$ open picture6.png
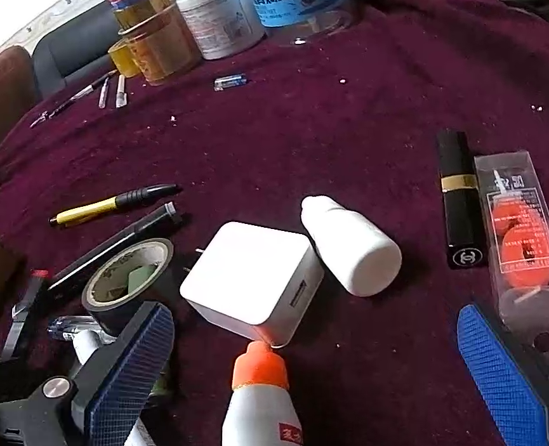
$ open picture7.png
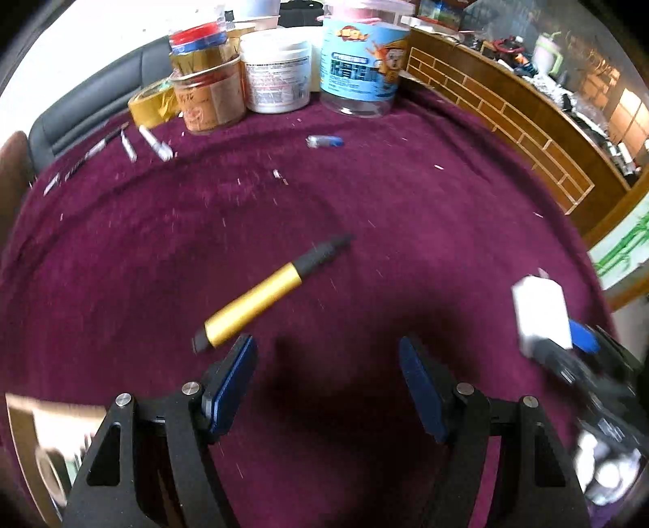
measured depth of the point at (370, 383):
5.3 inches
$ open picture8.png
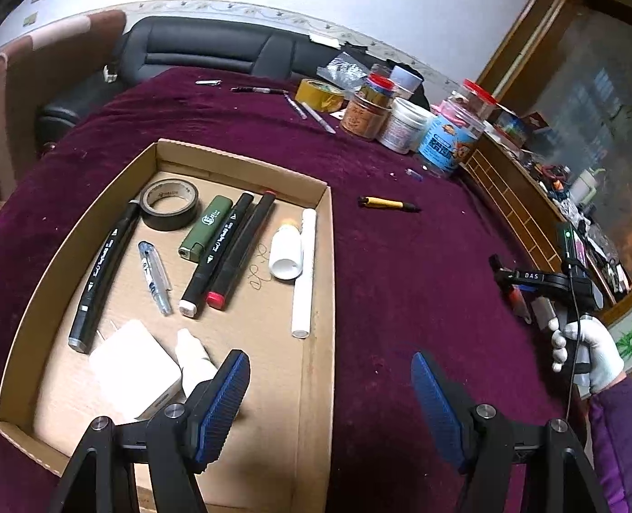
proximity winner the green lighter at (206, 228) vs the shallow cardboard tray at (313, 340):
The shallow cardboard tray
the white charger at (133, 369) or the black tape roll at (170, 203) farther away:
The black tape roll
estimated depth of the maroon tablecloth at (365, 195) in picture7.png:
7.8 inches
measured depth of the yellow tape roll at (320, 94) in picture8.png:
21.0 inches
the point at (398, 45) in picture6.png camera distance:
11.1 inches
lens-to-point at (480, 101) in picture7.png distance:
23.7 inches
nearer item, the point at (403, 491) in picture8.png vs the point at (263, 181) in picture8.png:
The point at (403, 491) in picture8.png
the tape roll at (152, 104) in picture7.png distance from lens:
8.8 inches
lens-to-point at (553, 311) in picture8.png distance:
13.5 inches
